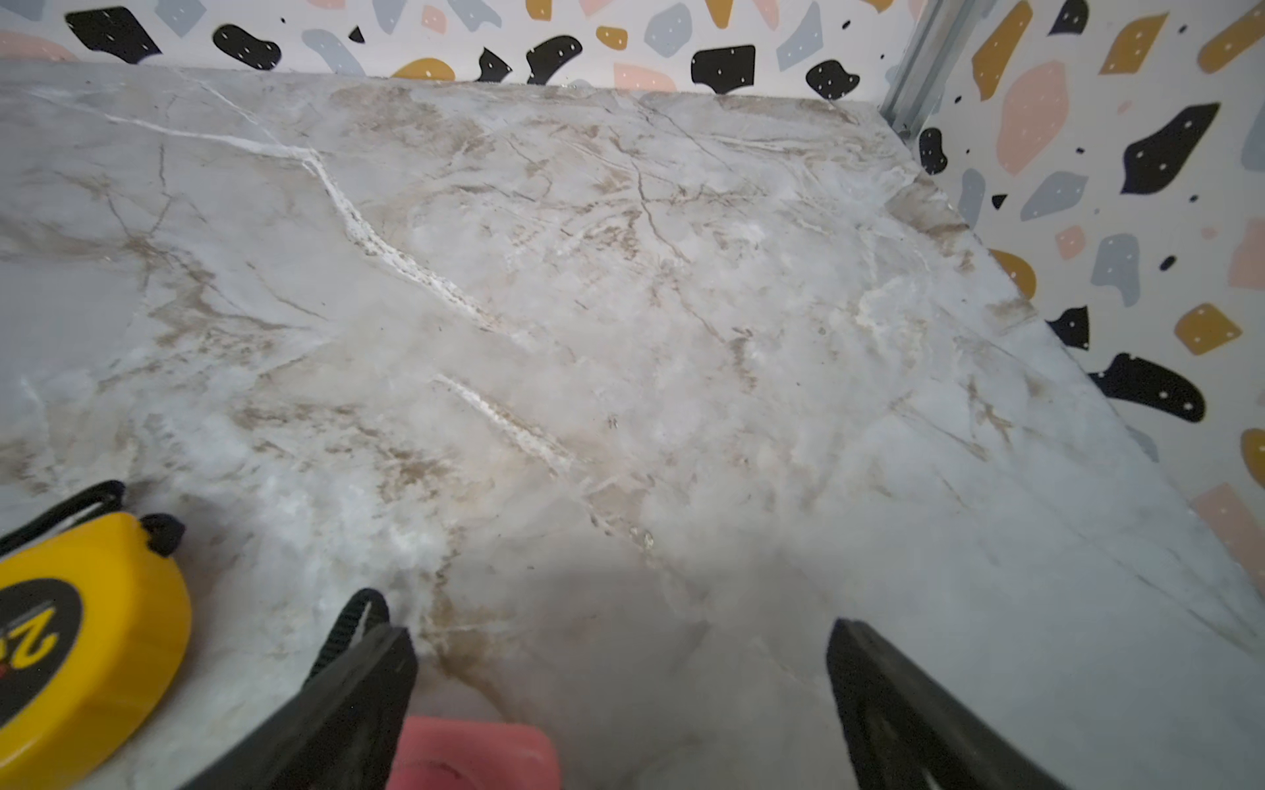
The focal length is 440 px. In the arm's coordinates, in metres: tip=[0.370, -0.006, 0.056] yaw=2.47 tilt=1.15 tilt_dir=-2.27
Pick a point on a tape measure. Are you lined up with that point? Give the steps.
Tape measure: pixel (94, 596)
Where the gripper would land if it went straight down: (617, 679)
Gap right in the image ≈ -0.126 m
Gap up in the image ≈ 0.010 m
Image right, in the arm's axes = (cos(yaw), sin(yaw)) = (cos(2.47), sin(2.47)) = (-0.783, 0.622)
Image up, in the arm's axes = (-sin(yaw), cos(yaw)) = (-0.622, -0.783)
Move = gap right · image right + gap up · image up = -0.126 · (-0.783, 0.622) + 0.010 · (-0.622, -0.783) = (0.092, -0.086) m
Target = tip + move = (0.370, -0.006) + (0.092, -0.086) = (0.462, -0.092) m
Length of the move = √(0.092² + (-0.086)²) = 0.126 m
Lined up (within 0.02 m)? 0.126 ≥ 0.02, so no
